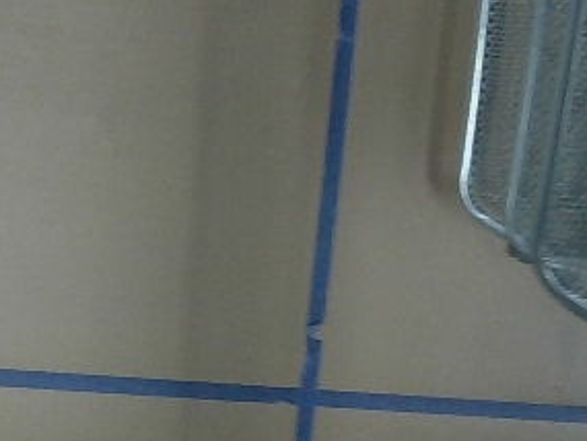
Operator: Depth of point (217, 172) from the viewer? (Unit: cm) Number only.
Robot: 50.6
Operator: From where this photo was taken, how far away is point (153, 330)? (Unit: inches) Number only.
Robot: 20.7
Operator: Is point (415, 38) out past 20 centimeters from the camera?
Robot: yes
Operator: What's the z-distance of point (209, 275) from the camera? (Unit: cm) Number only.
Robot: 52.0
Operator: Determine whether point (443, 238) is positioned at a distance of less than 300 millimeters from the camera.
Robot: no
